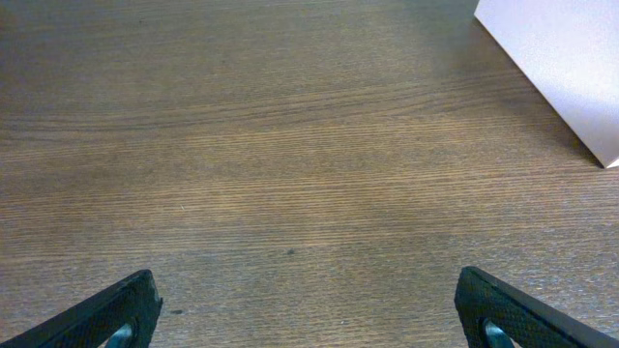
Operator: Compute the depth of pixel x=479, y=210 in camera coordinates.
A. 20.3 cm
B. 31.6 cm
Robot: A
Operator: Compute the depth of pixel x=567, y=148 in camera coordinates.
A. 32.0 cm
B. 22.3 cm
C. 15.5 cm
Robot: B
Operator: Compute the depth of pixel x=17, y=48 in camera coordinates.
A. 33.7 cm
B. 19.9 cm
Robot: A
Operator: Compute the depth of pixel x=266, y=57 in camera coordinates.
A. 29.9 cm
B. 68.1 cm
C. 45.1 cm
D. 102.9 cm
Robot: A
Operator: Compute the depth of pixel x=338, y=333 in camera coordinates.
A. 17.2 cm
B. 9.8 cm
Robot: A
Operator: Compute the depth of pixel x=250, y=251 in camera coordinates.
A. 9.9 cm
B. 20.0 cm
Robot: B
